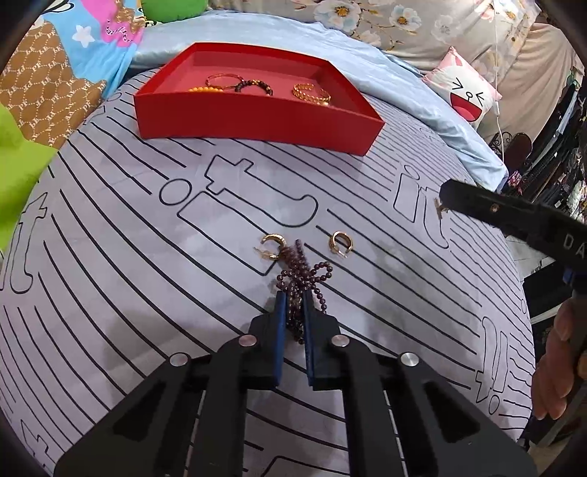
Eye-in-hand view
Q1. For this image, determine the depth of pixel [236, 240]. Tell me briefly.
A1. Maybe 14.3 cm.

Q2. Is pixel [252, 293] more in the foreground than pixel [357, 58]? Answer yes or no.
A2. Yes

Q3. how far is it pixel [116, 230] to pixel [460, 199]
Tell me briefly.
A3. Around 21.7 cm, point to point.

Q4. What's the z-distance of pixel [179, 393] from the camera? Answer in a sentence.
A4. I'd estimate 5.1 cm.

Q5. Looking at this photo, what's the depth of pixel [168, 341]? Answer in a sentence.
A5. It's roughly 10.0 cm from the lens.

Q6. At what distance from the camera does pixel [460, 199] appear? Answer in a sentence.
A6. The depth is 10.2 cm.

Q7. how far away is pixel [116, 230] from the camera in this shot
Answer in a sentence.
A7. It's 11.9 cm away.

